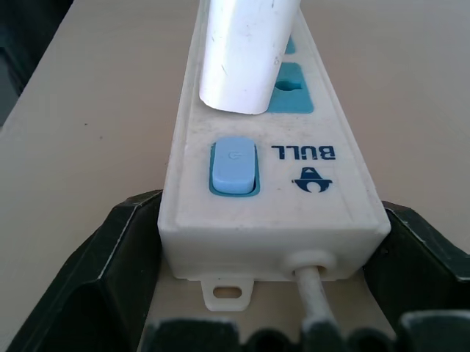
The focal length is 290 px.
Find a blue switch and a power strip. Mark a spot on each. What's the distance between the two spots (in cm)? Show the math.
Blue switch: pixel (233, 161), depth ~ 7.7 cm
Power strip: pixel (312, 210), depth ~ 7.2 cm
Gap in the image plane ~ 2.3 cm
Depth gap = 7.7 - 7.2 = 0.5 cm
Straight-line distance = sqrt(gap in the image plane**2 + depth gap**2) = sqrt(2.3**2 + 0.5**2) = 2.4 cm
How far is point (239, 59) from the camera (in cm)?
7.9
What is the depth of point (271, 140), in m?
0.087
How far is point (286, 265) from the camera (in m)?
0.077
